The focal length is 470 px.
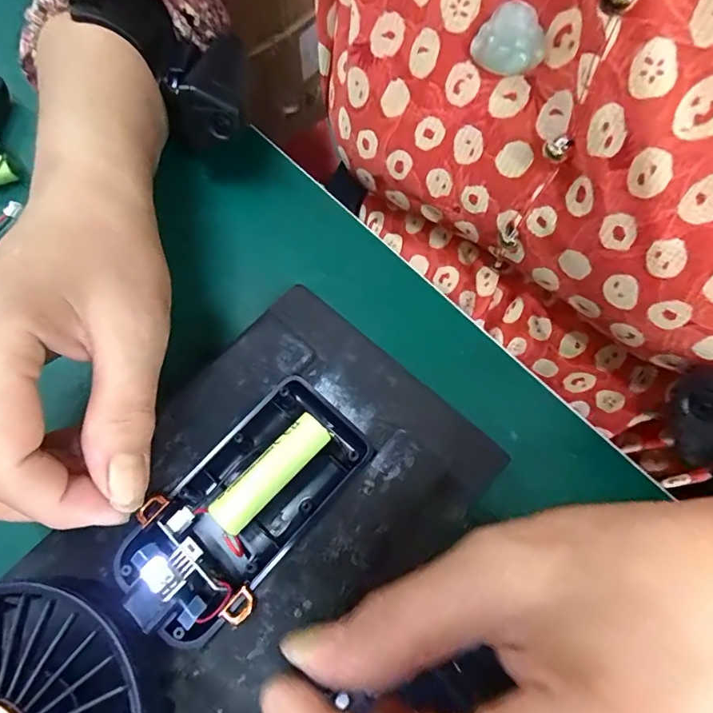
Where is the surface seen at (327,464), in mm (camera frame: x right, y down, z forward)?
(-12, 41, 174)

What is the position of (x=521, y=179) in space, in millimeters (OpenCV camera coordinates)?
(66, -72, 199)

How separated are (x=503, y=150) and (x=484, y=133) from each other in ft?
0.034

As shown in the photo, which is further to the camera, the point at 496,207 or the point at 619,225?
the point at 496,207

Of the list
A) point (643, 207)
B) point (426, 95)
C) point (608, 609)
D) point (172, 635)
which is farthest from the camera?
point (426, 95)

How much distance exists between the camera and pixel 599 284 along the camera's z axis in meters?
0.195

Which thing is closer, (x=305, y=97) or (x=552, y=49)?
(x=552, y=49)

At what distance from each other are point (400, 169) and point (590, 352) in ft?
0.433

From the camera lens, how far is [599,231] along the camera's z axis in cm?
18.3

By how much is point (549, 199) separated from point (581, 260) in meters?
0.028

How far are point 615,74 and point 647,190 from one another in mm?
37

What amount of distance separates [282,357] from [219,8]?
225 millimetres

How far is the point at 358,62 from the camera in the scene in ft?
0.679

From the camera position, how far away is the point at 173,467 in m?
0.170

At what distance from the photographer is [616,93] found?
0.158m

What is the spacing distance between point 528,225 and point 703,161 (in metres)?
0.061

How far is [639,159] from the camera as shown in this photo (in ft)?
0.530

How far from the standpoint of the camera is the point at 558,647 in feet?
0.306

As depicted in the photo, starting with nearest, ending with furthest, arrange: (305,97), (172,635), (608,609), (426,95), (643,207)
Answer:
1. (608,609)
2. (172,635)
3. (643,207)
4. (426,95)
5. (305,97)

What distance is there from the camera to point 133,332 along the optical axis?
0.148 m

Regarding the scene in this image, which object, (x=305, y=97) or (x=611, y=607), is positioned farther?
(x=305, y=97)

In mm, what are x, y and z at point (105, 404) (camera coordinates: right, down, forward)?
(-81, 15, 143)

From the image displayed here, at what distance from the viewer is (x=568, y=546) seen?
0.367 feet
